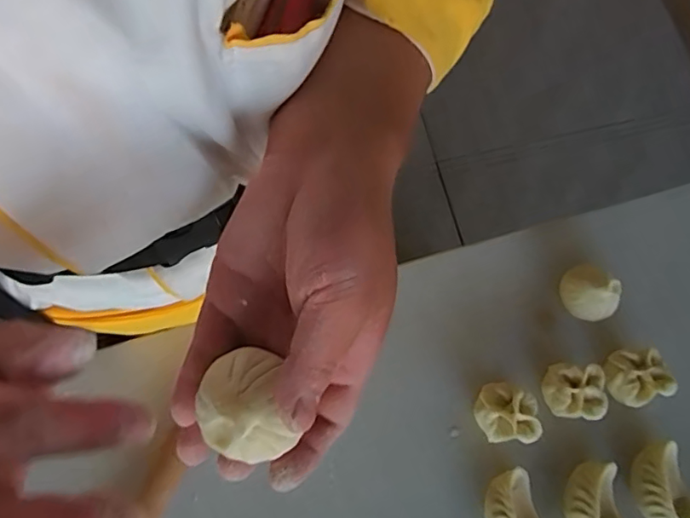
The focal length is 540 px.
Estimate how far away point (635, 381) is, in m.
0.44
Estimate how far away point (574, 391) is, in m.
0.43
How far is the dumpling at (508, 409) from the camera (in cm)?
44.8
